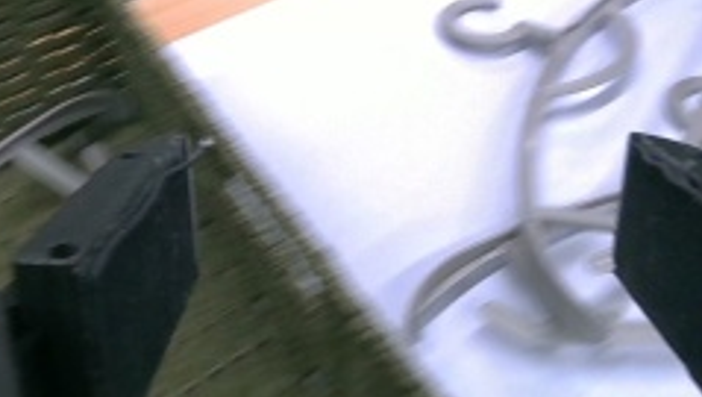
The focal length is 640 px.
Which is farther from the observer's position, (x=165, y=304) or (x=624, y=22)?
(x=624, y=22)

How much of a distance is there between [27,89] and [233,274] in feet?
0.530

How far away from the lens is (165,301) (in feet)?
0.289

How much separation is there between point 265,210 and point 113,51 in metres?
0.205

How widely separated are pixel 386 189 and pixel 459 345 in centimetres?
9.7

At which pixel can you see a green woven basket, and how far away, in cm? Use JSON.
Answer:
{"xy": [13, 22], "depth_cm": 31.8}

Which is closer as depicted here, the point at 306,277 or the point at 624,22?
the point at 306,277

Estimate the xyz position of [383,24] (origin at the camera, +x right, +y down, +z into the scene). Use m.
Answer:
(0.023, -0.125, 0.450)

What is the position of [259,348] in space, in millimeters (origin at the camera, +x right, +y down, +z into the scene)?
(-42, 68, 298)

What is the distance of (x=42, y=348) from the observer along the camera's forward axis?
6.9 cm

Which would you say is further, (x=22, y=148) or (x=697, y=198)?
(x=22, y=148)

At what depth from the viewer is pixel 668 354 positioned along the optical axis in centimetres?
30.2

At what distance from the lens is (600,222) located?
0.316 meters

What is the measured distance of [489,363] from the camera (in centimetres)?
30.0

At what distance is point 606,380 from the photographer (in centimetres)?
29.4

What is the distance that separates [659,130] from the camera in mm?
387

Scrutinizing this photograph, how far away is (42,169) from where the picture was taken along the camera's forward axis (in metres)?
0.326

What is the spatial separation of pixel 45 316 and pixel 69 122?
0.332 m
